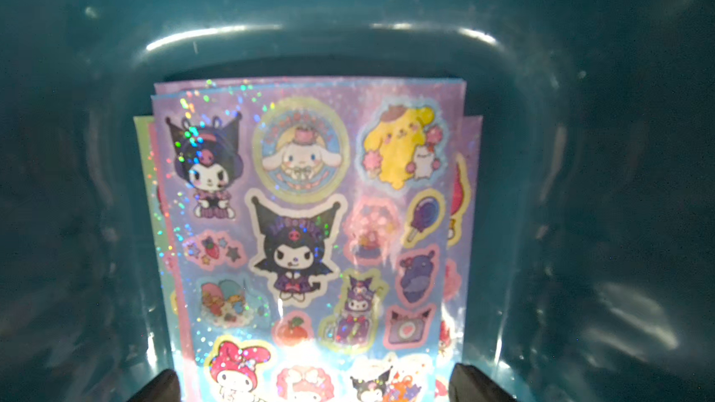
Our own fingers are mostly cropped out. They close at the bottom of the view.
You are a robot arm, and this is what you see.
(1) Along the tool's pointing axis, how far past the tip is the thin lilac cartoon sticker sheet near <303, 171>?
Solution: 0.008 m
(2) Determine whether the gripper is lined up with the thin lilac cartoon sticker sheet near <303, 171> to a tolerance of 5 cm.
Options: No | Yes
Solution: No
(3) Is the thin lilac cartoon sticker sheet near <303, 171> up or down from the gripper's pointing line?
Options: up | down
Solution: up
